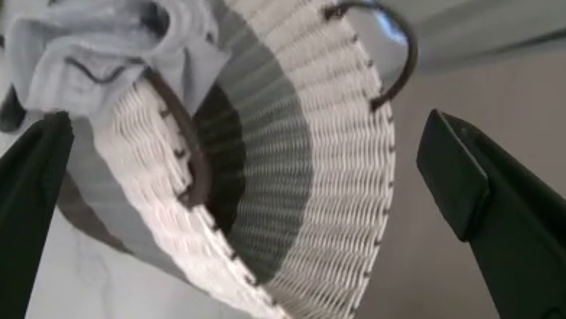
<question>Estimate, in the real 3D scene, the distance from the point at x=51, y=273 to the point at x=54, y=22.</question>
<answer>~53.1 cm</answer>
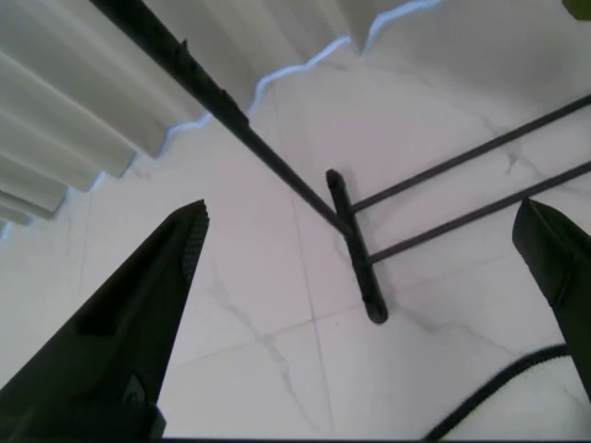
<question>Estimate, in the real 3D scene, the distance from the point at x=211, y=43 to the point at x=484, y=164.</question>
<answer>~82.1 cm</answer>
